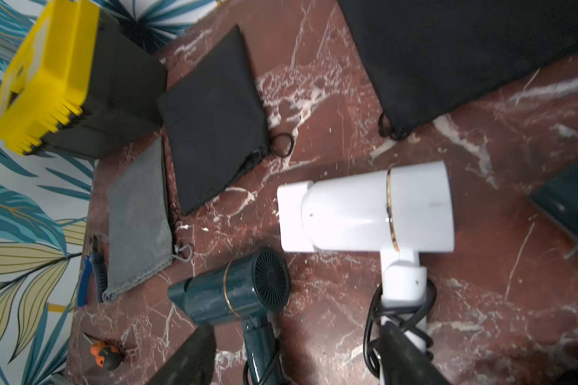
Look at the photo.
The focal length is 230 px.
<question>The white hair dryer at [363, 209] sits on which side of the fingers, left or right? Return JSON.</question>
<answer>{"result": "right"}</answer>
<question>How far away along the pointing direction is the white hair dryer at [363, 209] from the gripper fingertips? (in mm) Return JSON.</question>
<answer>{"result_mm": 101}</answer>
